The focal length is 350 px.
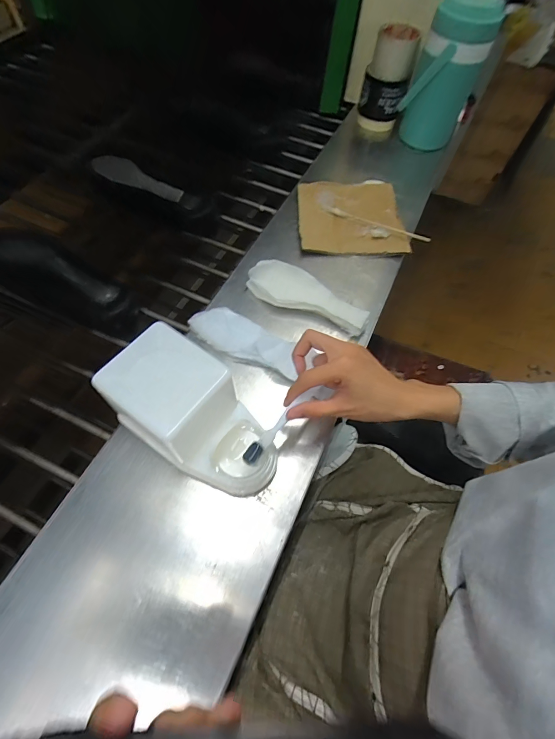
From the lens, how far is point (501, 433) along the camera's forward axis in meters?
0.361

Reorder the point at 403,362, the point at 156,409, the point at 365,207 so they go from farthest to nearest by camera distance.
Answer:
the point at 403,362 → the point at 365,207 → the point at 156,409

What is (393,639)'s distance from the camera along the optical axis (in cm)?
33.8

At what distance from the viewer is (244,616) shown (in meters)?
0.427

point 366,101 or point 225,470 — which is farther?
point 366,101

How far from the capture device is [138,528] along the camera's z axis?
430mm

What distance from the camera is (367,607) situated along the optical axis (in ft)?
1.270

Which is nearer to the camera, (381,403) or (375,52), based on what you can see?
(381,403)

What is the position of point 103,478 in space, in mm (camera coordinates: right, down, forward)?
(-209, 130, 424)

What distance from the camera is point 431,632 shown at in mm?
326

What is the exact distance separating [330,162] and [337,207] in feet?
0.881

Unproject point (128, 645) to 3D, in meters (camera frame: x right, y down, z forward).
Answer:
(-0.157, 0.292, 0.375)

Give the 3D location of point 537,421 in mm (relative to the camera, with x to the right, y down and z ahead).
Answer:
(262, 53, 356)

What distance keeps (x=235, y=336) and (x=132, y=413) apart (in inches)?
7.33

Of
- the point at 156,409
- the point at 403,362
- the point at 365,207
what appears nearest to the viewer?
the point at 156,409

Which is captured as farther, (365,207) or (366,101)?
(366,101)

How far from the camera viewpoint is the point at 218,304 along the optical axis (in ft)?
1.744

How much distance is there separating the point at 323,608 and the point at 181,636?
0.170 meters

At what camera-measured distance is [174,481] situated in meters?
0.458

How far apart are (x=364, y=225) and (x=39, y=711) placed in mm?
729

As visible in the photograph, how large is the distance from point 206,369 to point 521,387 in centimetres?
33.0

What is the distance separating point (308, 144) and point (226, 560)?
0.889 m

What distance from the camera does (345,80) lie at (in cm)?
81.8
